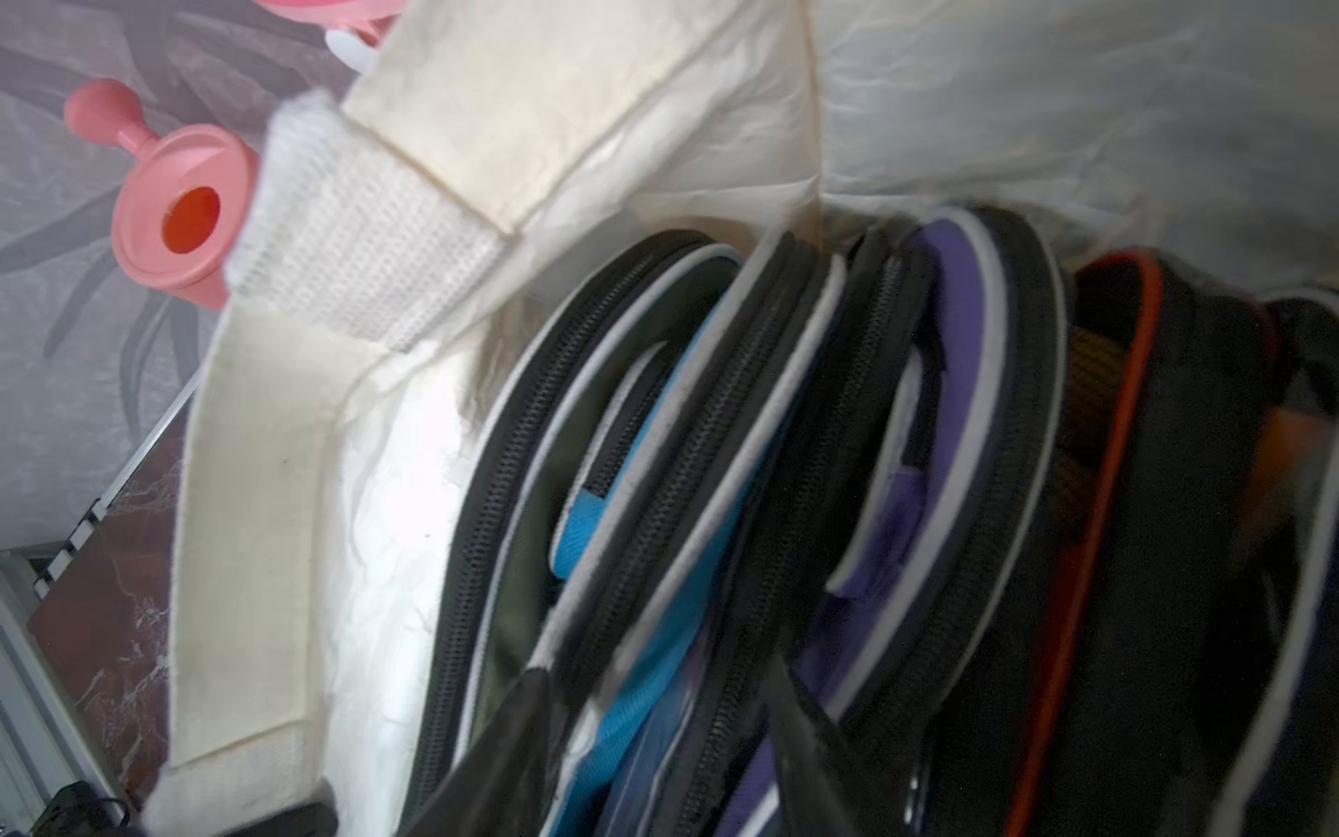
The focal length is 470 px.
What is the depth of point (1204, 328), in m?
0.113
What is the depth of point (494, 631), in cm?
11.6
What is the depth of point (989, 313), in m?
0.102
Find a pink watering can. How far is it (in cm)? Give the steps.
Position in the image: (183, 201)
Edges: (118, 261), (178, 130)
Span in the image = √((178 - 118)² + (261 - 130)²) = 144 px
True span ≈ 7.8 cm
Distance from the camera = focal length × true span / span in the image = 470 × 7.8 / 144 = 25.5 cm
